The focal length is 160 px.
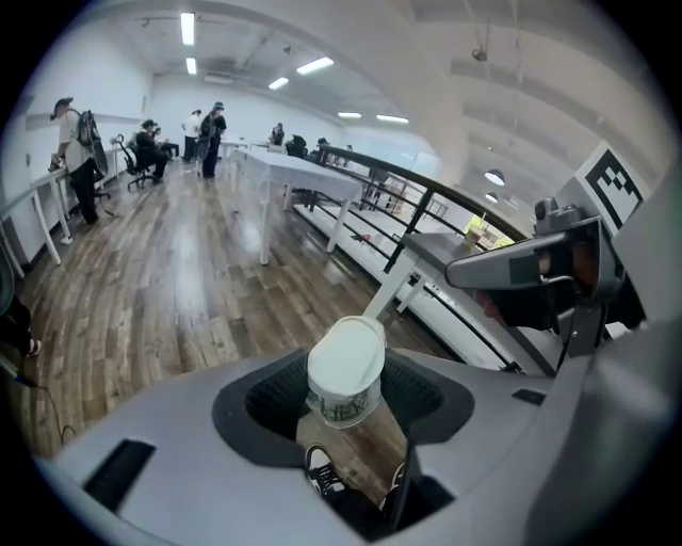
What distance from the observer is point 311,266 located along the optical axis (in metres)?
1.407

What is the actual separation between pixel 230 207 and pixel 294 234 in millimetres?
975

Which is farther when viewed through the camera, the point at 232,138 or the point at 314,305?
the point at 232,138

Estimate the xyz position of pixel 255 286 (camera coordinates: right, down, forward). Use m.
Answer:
(-0.603, 0.117, 1.030)

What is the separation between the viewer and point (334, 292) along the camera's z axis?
1.247 meters

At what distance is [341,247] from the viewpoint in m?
1.720

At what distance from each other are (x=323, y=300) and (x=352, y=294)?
260 millimetres

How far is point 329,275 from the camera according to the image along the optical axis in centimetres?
138.7

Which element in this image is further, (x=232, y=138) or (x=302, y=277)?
(x=232, y=138)

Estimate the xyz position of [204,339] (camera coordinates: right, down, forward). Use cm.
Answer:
(-71.6, 36.4, 64.4)

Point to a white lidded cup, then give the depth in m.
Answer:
(345, 369), 0.082 m

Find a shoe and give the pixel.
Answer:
[320, 470]

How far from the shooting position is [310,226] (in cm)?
201.7

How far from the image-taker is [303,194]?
287.7cm

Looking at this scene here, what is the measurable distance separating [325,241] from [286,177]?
1018 millimetres

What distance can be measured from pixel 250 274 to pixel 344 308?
2.405 feet

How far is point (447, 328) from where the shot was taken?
3.934ft

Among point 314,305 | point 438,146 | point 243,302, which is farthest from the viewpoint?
point 438,146

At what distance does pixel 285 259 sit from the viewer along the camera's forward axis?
1.352 metres
